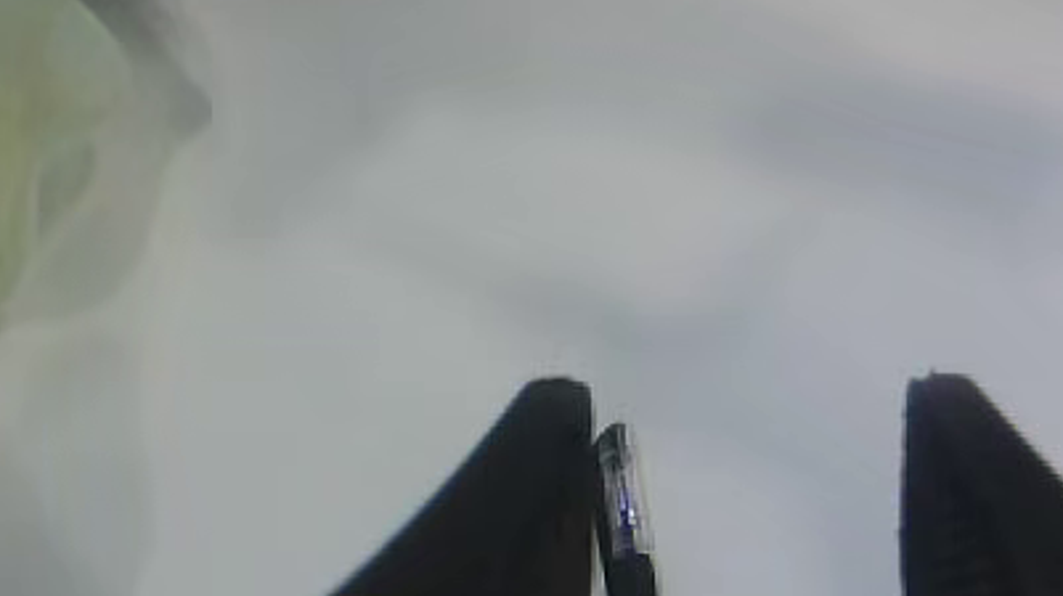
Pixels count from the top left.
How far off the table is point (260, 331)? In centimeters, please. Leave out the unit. 0.0
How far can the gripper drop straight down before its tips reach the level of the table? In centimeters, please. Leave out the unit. 23.5
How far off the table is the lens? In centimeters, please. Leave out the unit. 35.0
